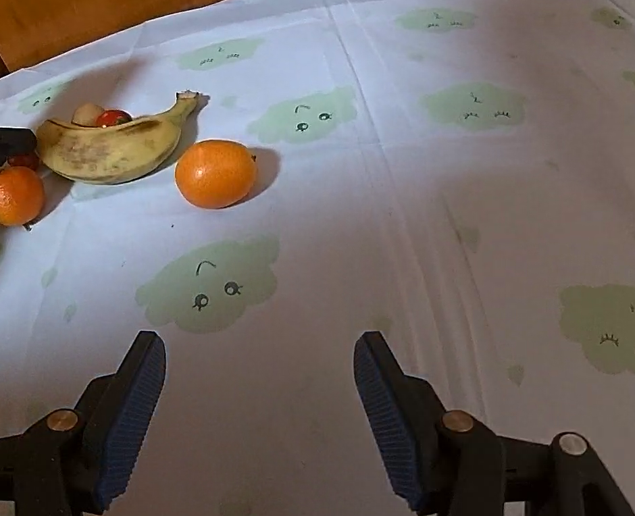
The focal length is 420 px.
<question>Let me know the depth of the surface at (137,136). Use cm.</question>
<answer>Depth: 21.1 cm.</answer>
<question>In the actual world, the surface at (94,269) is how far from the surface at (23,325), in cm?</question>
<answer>Close to 5.1 cm.</answer>
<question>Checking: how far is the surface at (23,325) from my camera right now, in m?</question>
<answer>Depth: 0.174 m.</answer>
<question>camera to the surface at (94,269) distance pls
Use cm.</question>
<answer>Around 19.2 cm.</answer>
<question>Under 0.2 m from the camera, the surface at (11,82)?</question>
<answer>no</answer>
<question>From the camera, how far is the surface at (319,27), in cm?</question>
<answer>About 30.2 cm from the camera.</answer>
